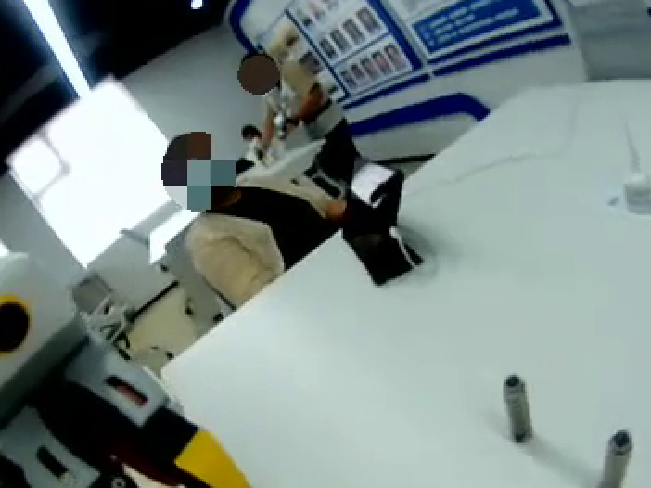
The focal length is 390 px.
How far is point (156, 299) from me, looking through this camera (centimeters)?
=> about 417.0 centimeters
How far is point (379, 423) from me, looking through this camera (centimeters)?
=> about 30.3 centimeters
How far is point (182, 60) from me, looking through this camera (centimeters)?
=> about 403.1 centimeters
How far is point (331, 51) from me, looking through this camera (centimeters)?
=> about 328.0 centimeters
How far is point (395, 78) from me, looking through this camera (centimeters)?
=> about 293.2 centimeters
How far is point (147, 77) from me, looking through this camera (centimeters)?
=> about 387.0 centimeters
